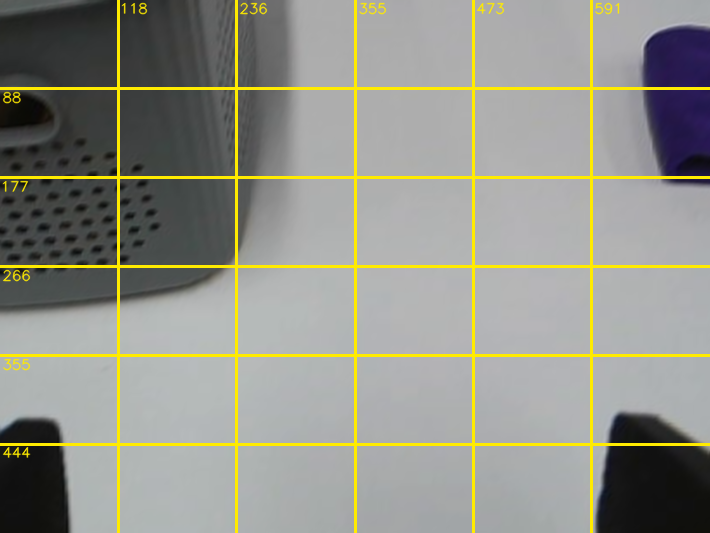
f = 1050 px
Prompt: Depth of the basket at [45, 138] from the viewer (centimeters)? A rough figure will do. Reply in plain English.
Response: 32 cm or so.

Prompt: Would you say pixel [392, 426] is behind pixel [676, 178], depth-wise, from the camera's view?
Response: nope

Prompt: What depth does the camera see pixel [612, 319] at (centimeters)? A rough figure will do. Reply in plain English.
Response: 40 cm, roughly.

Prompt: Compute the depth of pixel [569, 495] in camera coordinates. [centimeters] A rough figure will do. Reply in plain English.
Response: 35 cm, roughly.

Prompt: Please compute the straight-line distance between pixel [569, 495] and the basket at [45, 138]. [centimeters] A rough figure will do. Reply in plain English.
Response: Roughly 20 cm.

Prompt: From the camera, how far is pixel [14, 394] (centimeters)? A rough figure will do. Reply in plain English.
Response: The depth is 38 cm.

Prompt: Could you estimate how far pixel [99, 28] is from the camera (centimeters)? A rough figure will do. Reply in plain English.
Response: Somewhere near 30 cm.

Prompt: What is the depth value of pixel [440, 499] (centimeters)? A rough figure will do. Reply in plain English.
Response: About 34 cm.

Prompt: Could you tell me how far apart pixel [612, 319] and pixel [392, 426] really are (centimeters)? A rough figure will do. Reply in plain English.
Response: roughly 10 cm

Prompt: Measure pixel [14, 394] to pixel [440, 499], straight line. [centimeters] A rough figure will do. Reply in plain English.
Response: Roughly 16 cm.

